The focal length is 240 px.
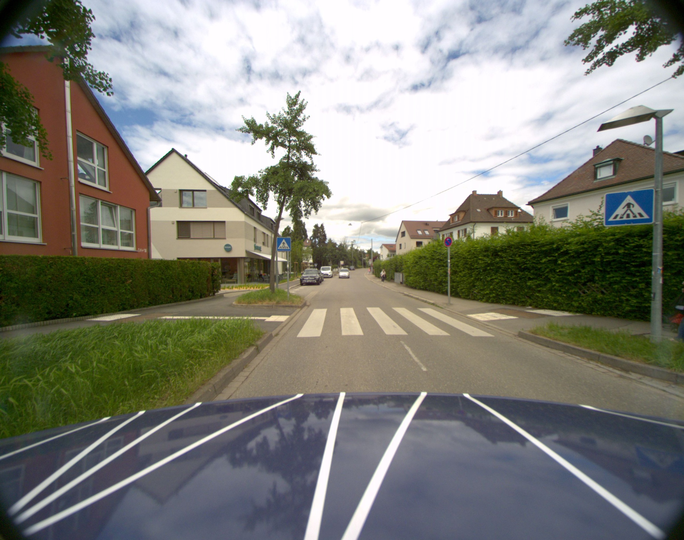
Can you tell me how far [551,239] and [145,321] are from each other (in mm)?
13108

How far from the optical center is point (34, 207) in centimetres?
863

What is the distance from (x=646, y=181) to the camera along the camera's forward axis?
16.6 metres

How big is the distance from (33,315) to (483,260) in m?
14.3

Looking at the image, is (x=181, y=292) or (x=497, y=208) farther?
(x=497, y=208)

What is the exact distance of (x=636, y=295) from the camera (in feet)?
20.2

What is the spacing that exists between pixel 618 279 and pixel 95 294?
14.9 m

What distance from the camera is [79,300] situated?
691 cm

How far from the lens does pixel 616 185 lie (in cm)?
1775

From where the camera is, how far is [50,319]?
21.1 feet

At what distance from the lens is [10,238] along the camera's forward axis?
8.12 metres

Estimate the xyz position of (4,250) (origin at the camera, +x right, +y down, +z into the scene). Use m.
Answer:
(-10.84, -0.70, 7.68)

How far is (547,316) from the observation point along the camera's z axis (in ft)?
24.8

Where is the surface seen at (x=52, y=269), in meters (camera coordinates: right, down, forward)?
(-7.78, -0.09, 6.42)

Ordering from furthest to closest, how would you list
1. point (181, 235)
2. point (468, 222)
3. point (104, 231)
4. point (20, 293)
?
point (468, 222), point (181, 235), point (104, 231), point (20, 293)

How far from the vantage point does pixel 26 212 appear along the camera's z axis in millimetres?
8530

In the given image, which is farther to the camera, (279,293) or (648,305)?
(279,293)

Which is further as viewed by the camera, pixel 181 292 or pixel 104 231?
pixel 104 231

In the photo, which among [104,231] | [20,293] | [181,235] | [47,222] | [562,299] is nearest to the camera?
[20,293]

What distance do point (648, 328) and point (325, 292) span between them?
14.0 meters

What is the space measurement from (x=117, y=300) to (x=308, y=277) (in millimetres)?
15557

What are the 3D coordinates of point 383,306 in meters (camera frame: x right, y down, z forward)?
(1.77, 1.48, 10.49)

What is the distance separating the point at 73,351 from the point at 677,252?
1239 centimetres
